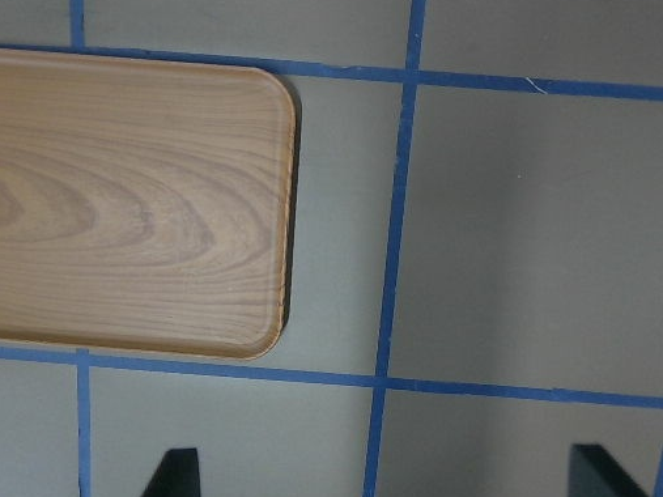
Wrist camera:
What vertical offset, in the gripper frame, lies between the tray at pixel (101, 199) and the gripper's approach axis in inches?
2.2in up
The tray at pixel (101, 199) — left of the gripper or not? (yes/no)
yes
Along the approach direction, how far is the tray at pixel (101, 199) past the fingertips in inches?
12.3in
